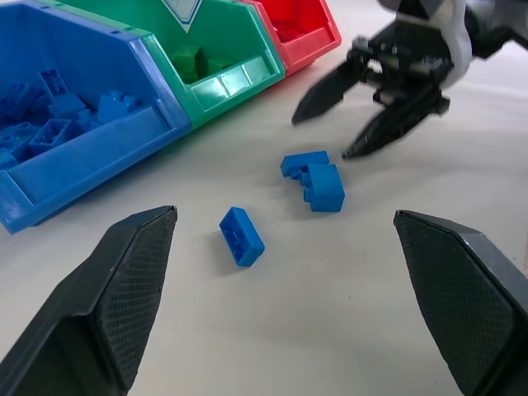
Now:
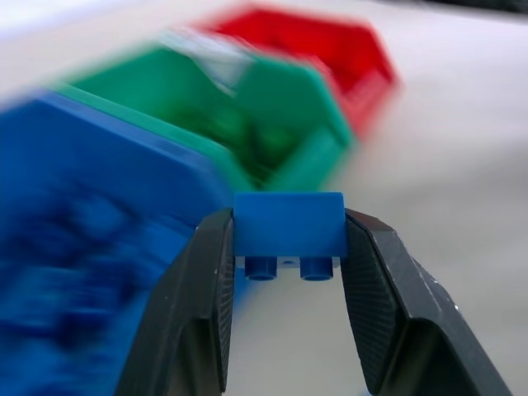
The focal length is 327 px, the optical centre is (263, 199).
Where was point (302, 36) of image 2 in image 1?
out of view
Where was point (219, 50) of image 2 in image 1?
out of view
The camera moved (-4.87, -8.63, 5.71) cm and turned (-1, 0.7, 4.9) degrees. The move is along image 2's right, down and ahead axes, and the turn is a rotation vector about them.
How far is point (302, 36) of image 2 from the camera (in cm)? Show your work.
Match in image 1: out of view, so can't triangulate
Estimated depth: about 35.0 cm
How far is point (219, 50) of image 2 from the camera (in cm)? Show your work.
Match in image 1: out of view, so can't triangulate
Estimated depth: about 27.0 cm
